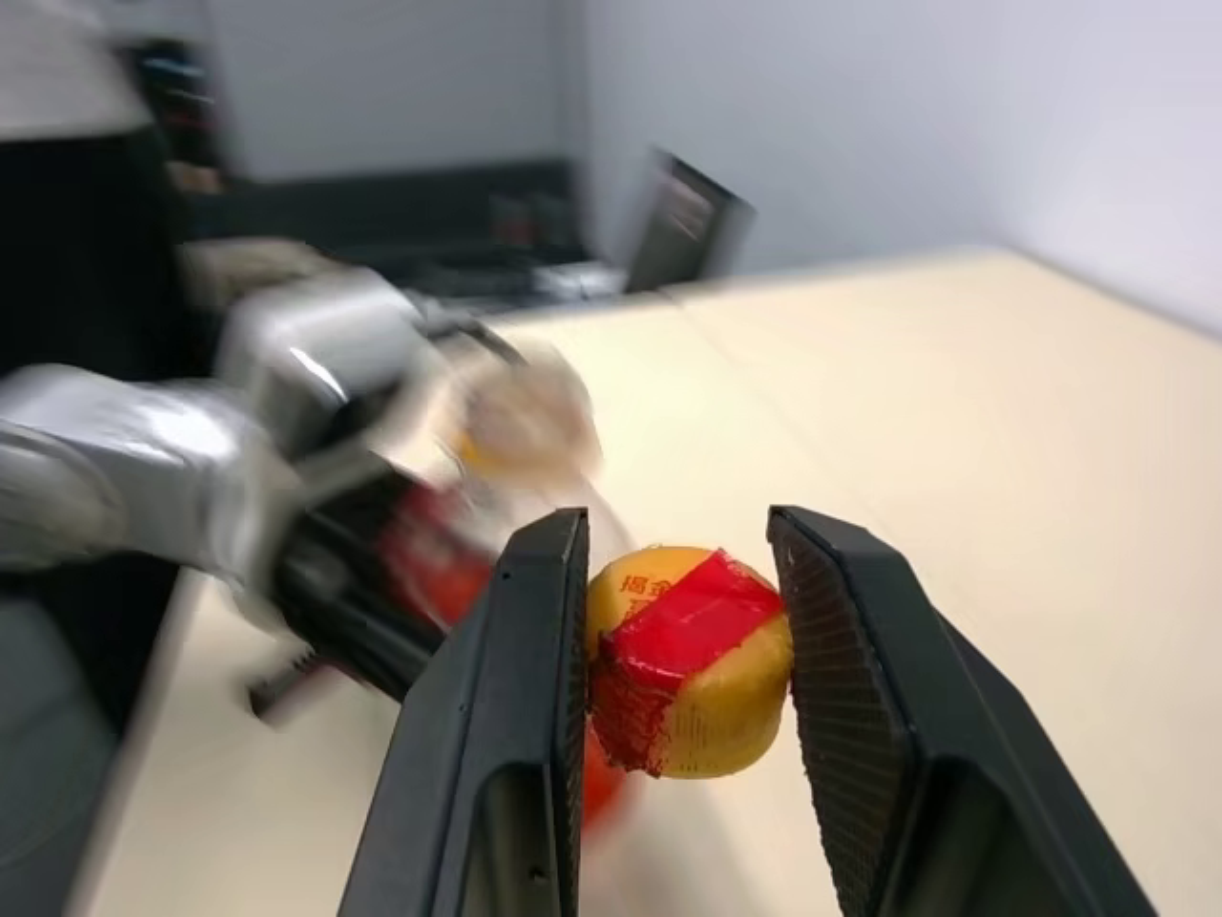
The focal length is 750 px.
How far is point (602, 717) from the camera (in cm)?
8.5
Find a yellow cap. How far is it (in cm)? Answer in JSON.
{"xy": [688, 660], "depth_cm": 8.3}
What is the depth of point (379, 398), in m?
0.200
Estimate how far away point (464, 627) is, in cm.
7.1
